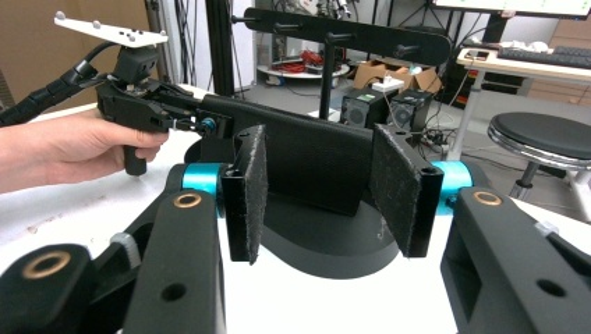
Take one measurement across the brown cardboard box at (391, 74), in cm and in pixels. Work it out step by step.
Real span ≈ 68.6 cm
Opposite edges: (356, 72), (438, 77)
Span in the image = sqrt((438 - 356)^2 + (77 - 72)^2) = 82 px
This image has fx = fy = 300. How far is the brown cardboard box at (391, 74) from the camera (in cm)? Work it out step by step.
Depth = focal length * real span / span in the image = 300 * 68.6 / 82 = 251.0 cm
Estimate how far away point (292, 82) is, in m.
3.114
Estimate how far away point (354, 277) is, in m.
0.267
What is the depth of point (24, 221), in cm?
31.4
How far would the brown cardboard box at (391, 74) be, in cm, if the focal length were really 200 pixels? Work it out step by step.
Depth = focal length * real span / span in the image = 200 * 68.6 / 82 = 167.3 cm
